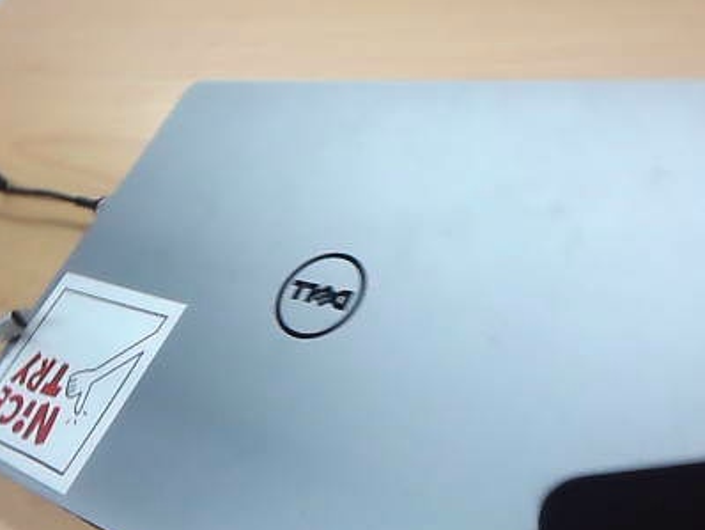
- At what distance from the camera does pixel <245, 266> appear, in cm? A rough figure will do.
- Around 34 centimeters.
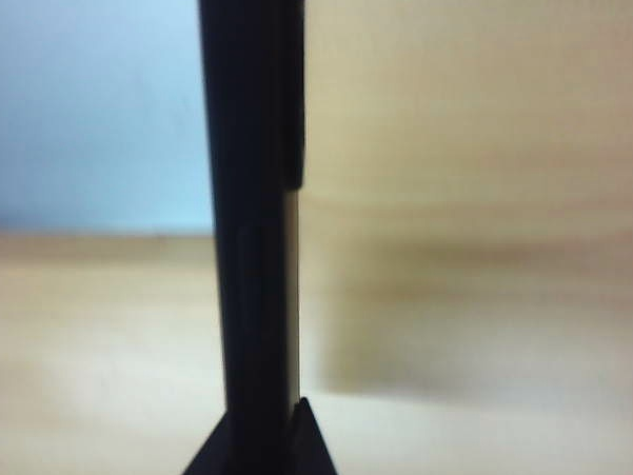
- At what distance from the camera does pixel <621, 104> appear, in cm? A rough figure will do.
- Around 18 centimeters.
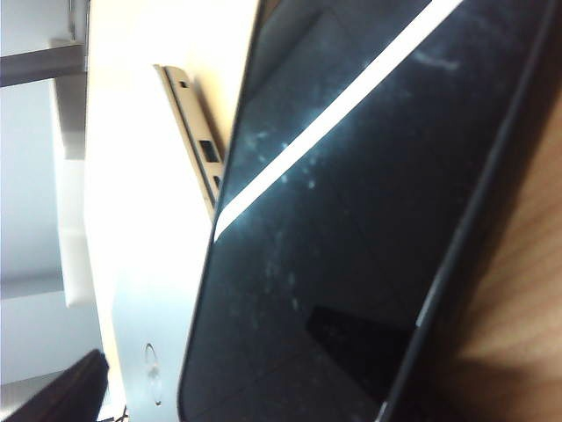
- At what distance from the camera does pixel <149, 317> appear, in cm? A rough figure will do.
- Around 23 centimeters.
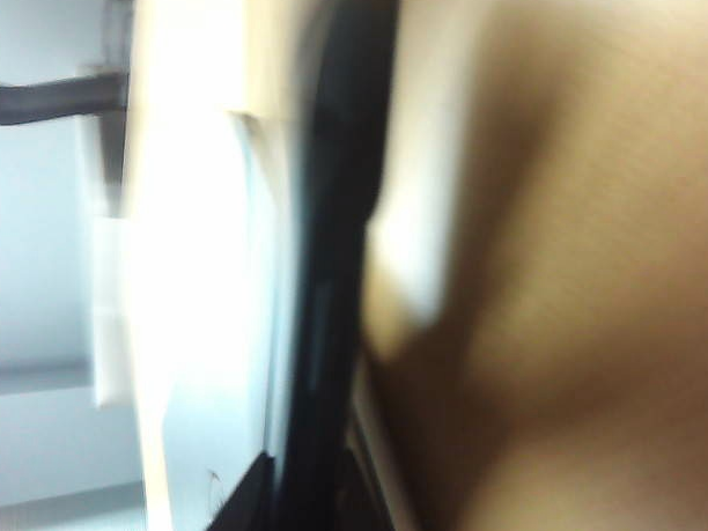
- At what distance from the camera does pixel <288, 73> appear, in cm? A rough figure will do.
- Around 17 centimeters.
